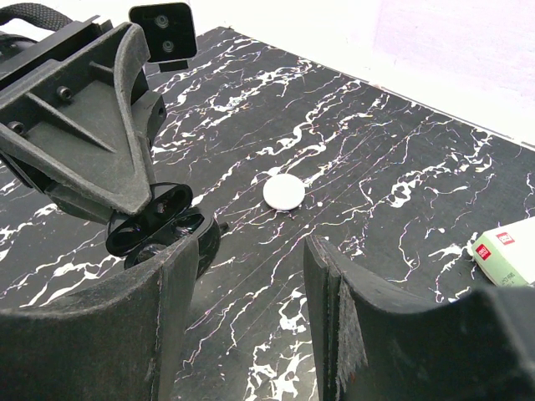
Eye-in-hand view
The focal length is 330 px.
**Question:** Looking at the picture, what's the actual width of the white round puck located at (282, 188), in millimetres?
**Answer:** Best guess: 49 millimetres.

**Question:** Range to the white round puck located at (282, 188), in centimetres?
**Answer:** It's 39.3 centimetres away.

